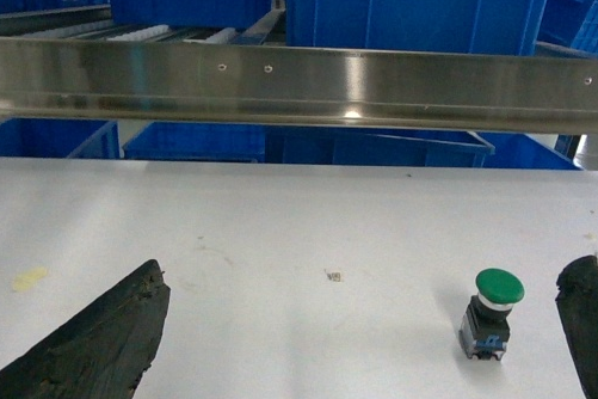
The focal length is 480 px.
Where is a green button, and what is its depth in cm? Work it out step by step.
Location: (499, 286)
Edges: (476, 286), (522, 286)
Span in pixels = 522 − 476 = 46 px
True span ≈ 3.5 cm
Depth = focal length × true span ÷ span in pixels = 480 × 3.5 ÷ 46 = 36.5 cm
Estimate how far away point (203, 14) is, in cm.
102.1
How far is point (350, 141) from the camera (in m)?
0.940
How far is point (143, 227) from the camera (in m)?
0.544
